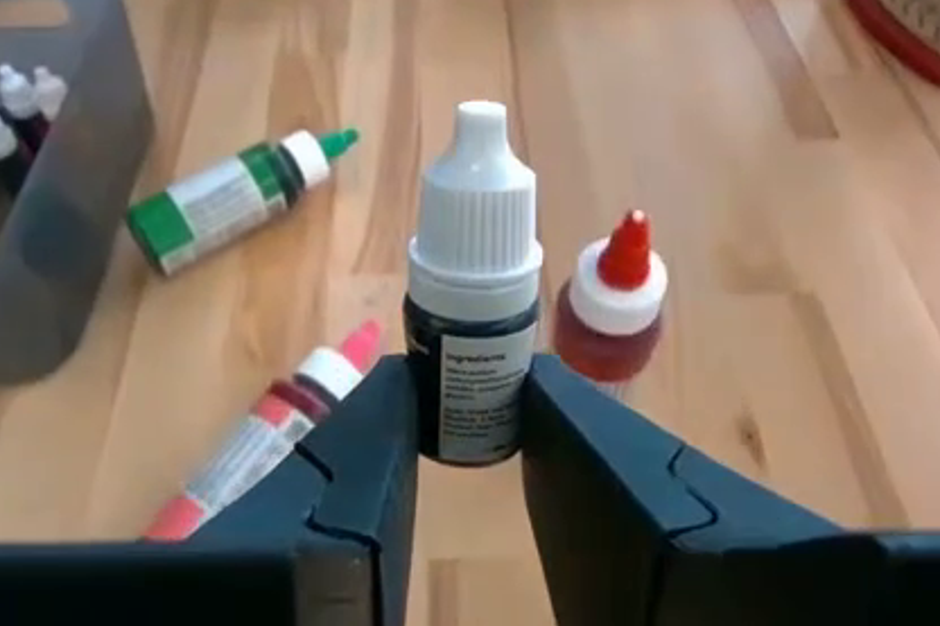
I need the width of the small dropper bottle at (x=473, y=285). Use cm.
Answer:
1.6
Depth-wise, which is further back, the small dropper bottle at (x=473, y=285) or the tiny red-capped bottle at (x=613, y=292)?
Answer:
tiny red-capped bottle
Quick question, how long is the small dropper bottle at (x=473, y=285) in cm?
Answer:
4.9
